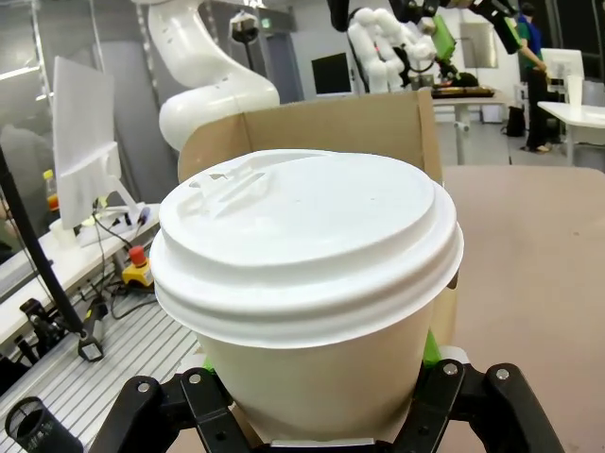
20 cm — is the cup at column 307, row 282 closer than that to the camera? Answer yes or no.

Yes

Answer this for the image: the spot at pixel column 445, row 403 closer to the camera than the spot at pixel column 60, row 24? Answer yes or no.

Yes

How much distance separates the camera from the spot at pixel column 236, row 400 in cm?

10.1 cm

